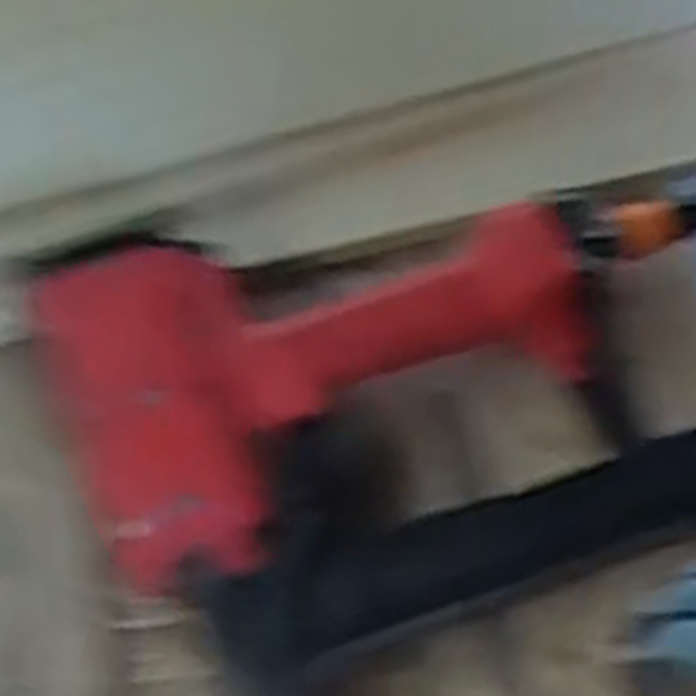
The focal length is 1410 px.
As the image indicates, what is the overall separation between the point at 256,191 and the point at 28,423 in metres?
0.159

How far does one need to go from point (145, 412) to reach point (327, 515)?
0.284 ft

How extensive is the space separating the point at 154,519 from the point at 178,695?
3.15 inches

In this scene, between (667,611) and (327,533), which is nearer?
(667,611)

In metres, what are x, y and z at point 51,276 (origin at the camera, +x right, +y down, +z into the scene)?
(-0.127, -0.030, 0.624)

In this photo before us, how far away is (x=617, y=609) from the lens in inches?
23.03

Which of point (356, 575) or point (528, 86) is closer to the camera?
point (356, 575)

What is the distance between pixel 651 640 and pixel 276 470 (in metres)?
0.171

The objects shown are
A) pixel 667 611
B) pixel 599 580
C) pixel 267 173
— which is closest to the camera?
pixel 667 611

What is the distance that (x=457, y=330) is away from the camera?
0.649 metres

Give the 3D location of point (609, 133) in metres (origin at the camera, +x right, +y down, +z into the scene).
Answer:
(0.136, -0.111, 0.726)

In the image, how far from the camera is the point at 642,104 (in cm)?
71.2

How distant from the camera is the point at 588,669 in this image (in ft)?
1.894

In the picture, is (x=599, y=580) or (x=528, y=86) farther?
(x=528, y=86)

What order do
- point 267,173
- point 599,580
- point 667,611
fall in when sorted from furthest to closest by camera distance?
point 267,173 → point 599,580 → point 667,611

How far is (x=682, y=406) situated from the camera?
0.662 metres

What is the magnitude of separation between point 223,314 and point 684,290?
22.1cm

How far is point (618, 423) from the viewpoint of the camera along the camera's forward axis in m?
0.640

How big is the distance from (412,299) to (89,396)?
0.152 m

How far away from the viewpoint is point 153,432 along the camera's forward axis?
586 millimetres

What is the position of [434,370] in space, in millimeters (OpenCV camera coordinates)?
(40, 11, 652)

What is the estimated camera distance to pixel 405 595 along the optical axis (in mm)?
590

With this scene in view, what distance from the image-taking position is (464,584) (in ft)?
1.949
